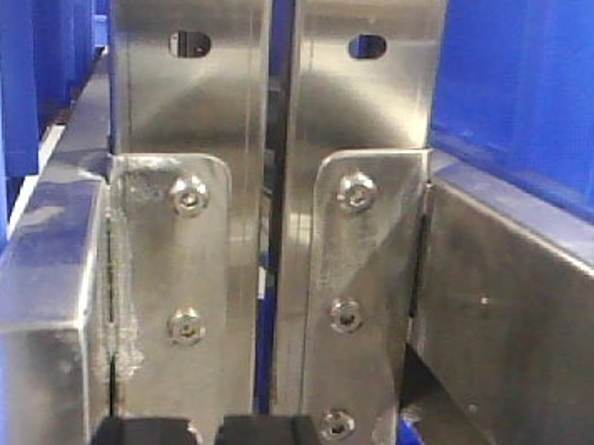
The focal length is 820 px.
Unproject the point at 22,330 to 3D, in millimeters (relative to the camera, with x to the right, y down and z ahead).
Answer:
(-51, 20, 148)

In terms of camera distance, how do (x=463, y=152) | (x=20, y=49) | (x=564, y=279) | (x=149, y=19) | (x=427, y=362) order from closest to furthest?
(x=564, y=279), (x=149, y=19), (x=20, y=49), (x=427, y=362), (x=463, y=152)

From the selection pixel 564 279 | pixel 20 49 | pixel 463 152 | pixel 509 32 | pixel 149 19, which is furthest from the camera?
pixel 463 152

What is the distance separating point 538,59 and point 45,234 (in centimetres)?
24.7

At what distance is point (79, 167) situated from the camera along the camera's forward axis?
0.884ft

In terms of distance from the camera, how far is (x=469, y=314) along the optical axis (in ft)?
0.904

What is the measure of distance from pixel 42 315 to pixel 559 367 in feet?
0.449

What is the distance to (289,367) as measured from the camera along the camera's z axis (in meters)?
0.320

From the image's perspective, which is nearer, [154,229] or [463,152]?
[154,229]

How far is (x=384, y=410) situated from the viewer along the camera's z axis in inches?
13.24

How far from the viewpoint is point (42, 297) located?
16.1cm

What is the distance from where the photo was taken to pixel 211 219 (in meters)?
0.275

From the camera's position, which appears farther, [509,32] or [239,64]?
[509,32]

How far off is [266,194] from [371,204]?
0.037 metres

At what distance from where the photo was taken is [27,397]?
0.496ft

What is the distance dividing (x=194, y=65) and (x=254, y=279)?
0.259ft

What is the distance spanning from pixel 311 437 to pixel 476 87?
35.7 cm

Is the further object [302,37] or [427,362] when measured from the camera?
[427,362]

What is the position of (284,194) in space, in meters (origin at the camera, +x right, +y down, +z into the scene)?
(-0.004, -0.010, 0.291)

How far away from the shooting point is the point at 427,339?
310 millimetres

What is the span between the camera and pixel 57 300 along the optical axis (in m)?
0.161

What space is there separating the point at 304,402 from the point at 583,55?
17.1cm

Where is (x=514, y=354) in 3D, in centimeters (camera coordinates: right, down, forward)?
(6.2, 3.9, 24.9)
